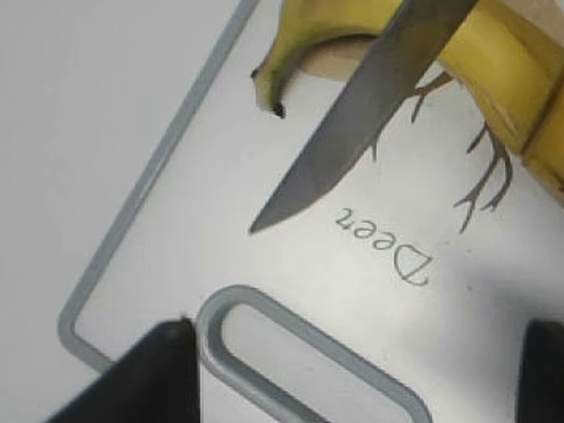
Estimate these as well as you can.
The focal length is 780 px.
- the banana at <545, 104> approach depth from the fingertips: 18.0 centimetres
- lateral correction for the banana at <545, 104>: right
